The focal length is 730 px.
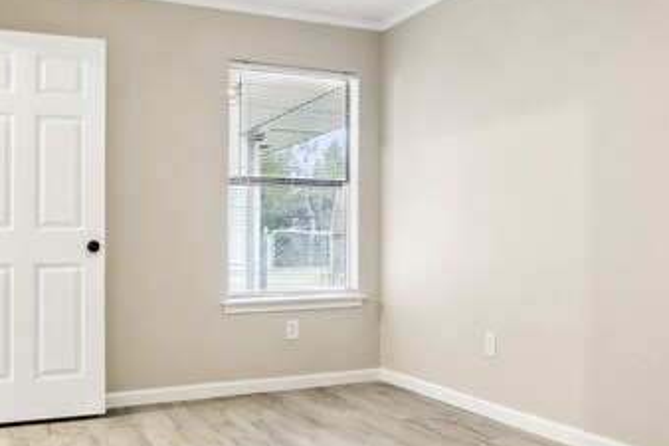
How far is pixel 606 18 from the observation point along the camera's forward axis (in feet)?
10.4

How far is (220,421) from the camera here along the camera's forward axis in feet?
12.3

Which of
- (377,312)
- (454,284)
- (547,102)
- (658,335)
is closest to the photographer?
(658,335)

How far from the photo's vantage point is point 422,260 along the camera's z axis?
444cm

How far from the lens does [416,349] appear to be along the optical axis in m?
4.49

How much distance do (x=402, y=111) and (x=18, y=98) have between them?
88.6 inches

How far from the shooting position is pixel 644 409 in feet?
9.64

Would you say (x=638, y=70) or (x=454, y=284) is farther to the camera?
(x=454, y=284)

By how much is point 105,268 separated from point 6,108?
0.99 m

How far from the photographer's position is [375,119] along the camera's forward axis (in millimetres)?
4901

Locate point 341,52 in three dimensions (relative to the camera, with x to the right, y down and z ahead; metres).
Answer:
(0.04, -1.11, 4.82)

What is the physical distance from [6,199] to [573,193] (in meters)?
2.81

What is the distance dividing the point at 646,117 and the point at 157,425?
2.71m

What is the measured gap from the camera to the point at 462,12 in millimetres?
4126

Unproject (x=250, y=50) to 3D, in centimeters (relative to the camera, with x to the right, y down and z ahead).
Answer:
(-52, -106, 455)

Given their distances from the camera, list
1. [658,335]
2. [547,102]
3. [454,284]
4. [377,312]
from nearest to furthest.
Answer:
[658,335], [547,102], [454,284], [377,312]

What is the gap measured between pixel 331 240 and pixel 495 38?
5.57 ft

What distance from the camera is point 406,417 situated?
384 cm

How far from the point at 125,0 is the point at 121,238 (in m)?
1.36

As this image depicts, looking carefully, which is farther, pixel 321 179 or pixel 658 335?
pixel 321 179

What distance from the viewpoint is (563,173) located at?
133 inches

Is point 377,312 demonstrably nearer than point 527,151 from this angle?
No

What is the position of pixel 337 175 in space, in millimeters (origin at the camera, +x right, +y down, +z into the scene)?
(19, -310, 4849)
